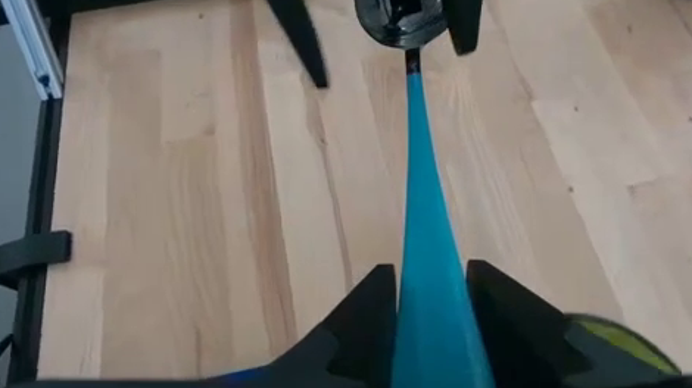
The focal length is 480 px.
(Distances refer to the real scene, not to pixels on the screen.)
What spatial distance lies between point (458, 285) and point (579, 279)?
0.30 m

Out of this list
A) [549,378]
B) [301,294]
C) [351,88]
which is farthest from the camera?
[351,88]

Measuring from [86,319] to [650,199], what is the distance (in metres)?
0.45

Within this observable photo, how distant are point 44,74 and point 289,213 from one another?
0.27 m

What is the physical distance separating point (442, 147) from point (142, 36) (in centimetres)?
31.9

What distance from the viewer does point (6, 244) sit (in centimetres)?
38.5

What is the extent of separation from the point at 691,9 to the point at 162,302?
0.56 m

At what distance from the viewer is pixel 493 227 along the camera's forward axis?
0.37 metres

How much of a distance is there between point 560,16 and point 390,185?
10.04 inches

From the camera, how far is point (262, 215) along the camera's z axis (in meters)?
0.39

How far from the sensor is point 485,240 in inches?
14.30

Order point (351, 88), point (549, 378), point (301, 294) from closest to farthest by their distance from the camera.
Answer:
point (549, 378), point (301, 294), point (351, 88)

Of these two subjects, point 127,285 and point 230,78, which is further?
point 230,78

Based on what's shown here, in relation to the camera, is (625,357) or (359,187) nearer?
(625,357)

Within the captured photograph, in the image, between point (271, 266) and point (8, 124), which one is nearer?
point (271, 266)

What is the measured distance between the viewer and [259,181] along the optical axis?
40.1cm

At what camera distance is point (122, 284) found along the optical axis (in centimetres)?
37.0

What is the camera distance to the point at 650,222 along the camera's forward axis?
35.9cm

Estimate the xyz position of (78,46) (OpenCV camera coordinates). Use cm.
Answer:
(-26.3, -14.6, 48.8)

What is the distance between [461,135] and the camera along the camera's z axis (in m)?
0.41

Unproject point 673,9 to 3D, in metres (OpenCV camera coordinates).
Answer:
(0.329, -0.186, 0.457)

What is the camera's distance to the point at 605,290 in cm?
33.8

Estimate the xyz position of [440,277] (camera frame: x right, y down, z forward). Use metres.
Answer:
(0.019, 0.017, 0.094)
